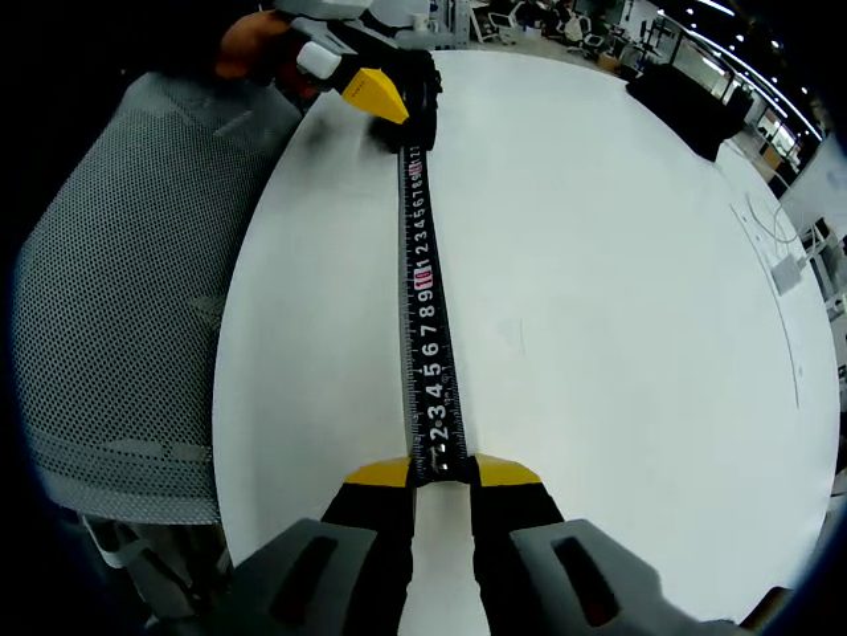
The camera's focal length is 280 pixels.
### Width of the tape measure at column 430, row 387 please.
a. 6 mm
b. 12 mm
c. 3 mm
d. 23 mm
d.

